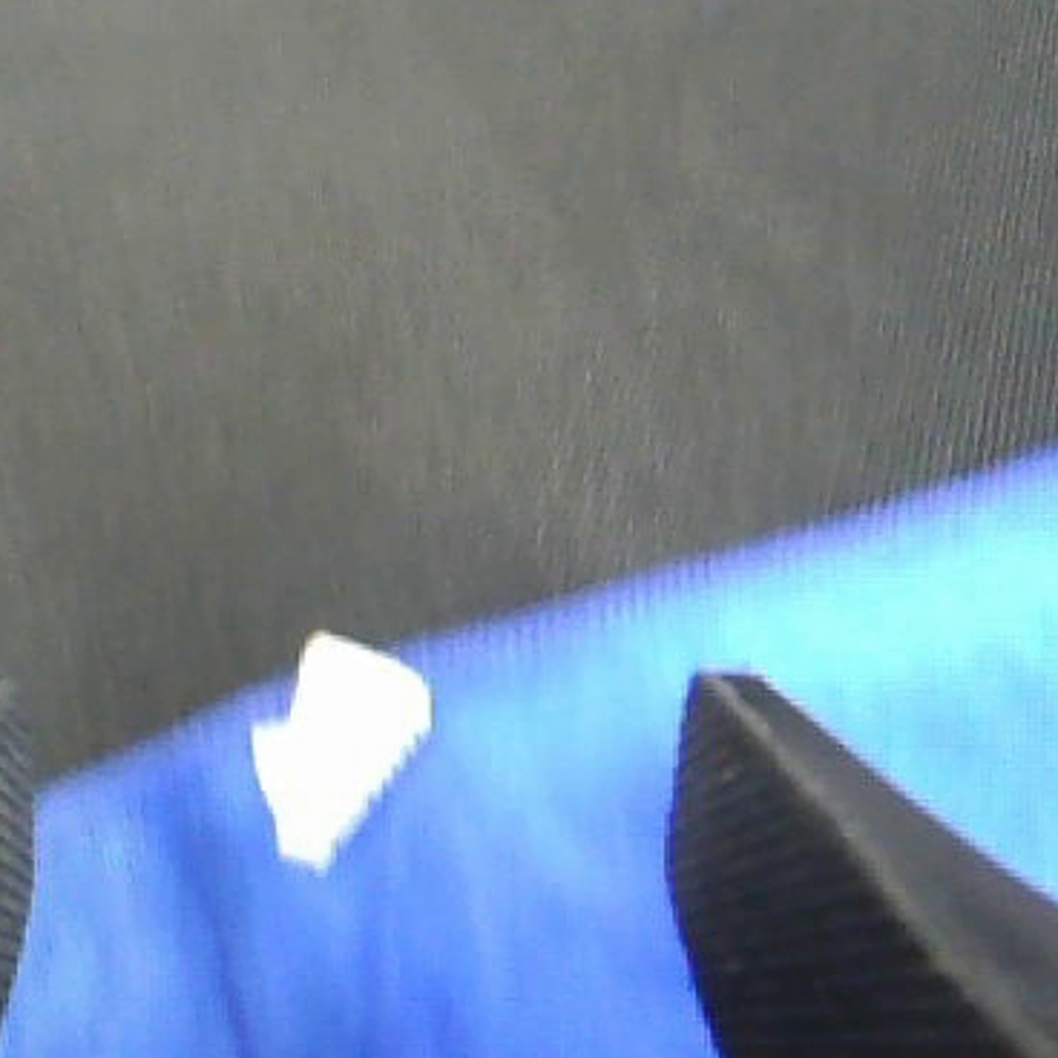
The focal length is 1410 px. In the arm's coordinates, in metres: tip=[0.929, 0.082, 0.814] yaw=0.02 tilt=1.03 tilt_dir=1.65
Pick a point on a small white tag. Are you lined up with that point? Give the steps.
Small white tag: at (326, 757)
Spot straight below the gripper: (390, 1028)
Offset right in the image ≈ -0.008 m
Offset up in the image ≈ 0.036 m
Image right, in the arm's axes = (cos(yaw), sin(yaw)) = (cos(0.02), sin(0.02)) = (1.000, 0.020)
Image up, in the arm's axes = (-sin(yaw), cos(yaw)) = (-0.020, 1.000)
Move = offset right · image right + offset up · image up = -0.008 · (1.000, 0.020) + 0.036 · (-0.020, 1.000) = (-0.009, 0.036) m
Target = tip + move = (0.929, 0.082) + (-0.009, 0.036) = (0.920, 0.118) m
Distance to move = √((-0.009)² + 0.036²) = 0.037 m
Lined up (within 0.02 m)? 0.037 ≥ 0.02, so no
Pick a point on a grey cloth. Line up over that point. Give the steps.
Grey cloth: at (87, 240)
Spot straight below the gripper: (390, 1028)
Offset right in the image ≈ -0.057 m
Offset up in the image ≈ 0.147 m
Image right, in the arm's axes = (cos(yaw), sin(yaw)) = (cos(0.02), sin(0.02)) = (1.000, 0.020)
Image up, in the arm's axes = (-sin(yaw), cos(yaw)) = (-0.020, 1.000)
Move = offset right · image right + offset up · image up = -0.057 · (1.000, 0.020) + 0.147 · (-0.020, 1.000) = (-0.060, 0.146) m
Target = tip + move = (0.929, 0.082) + (-0.060, 0.146) = (0.869, 0.228) m
Distance to move = √((-0.060)² + 0.146²) = 0.158 m
Lined up already (within 0.02 m)? 0.158 ≥ 0.02, so no
